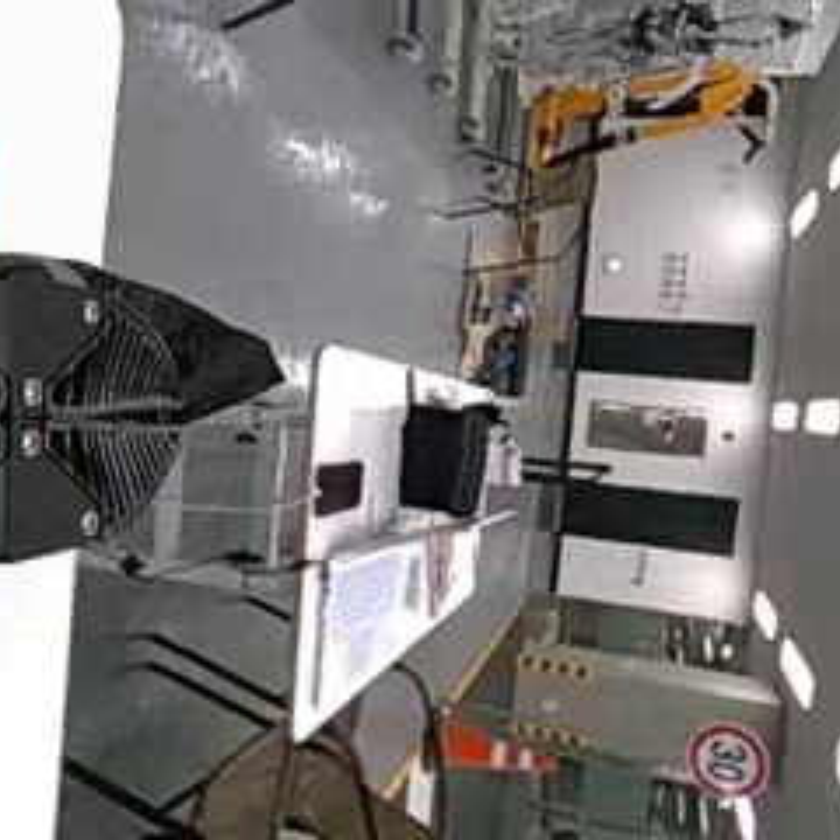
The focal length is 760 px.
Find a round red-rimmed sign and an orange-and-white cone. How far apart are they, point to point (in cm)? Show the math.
Round red-rimmed sign: at (726, 747), depth ≈ 441.6 cm
Orange-and-white cone: at (474, 750), depth ≈ 445.3 cm
Gap in the image plane ≈ 147.6 cm
Depth gap = 445.3 - 441.6 = 3.7 cm
Distance = √(gap in the image plane² + depth gap²) = √(147.6² + 3.7²) = 147.6 cm
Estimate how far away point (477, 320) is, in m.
4.645
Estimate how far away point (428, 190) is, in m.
3.730
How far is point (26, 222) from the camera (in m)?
0.496
